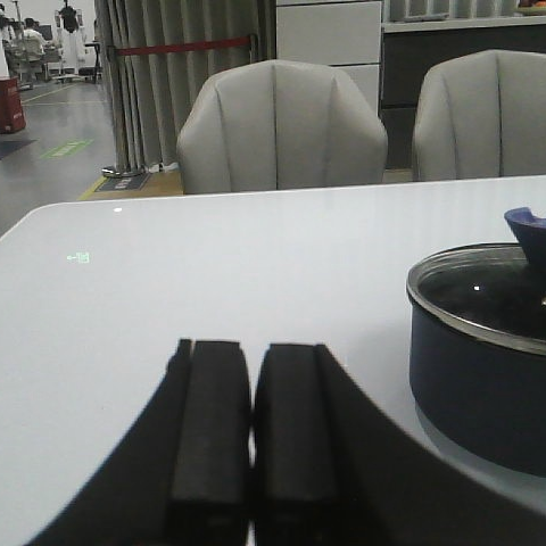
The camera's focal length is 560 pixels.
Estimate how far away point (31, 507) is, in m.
0.332
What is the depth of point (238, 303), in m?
0.559
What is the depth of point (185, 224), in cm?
77.4
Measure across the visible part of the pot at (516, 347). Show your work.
Physical span ~ 15.6 cm
Opposite edges: (514, 209), (514, 469)
Apparent span = 469 - 209 = 260 px
